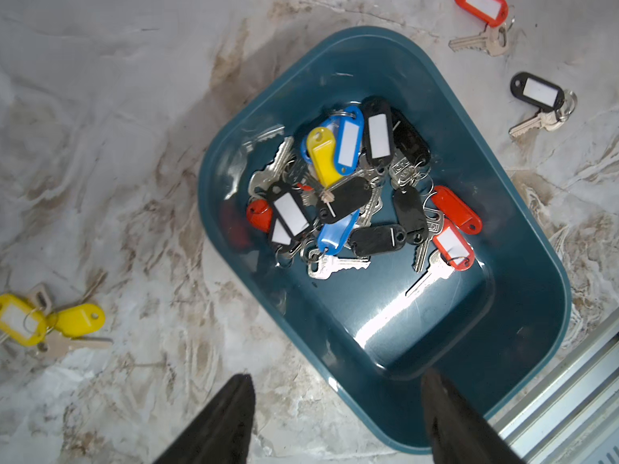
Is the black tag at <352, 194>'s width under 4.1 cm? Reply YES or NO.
YES
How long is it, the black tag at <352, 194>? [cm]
4.7
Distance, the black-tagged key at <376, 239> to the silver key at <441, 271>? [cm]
6.6
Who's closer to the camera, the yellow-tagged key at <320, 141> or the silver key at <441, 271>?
yellow-tagged key
